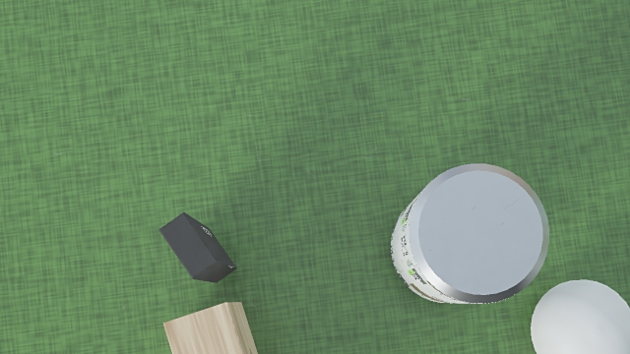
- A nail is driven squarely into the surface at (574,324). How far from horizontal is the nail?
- 66 degrees.
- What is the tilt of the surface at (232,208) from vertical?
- 90 degrees.
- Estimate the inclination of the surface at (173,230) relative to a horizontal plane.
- 0 degrees.
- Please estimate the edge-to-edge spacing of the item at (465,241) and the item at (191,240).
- 92mm.
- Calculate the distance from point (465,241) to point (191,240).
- 131mm.
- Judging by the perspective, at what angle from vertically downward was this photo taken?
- 8 degrees.
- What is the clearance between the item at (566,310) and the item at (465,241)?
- 25mm.
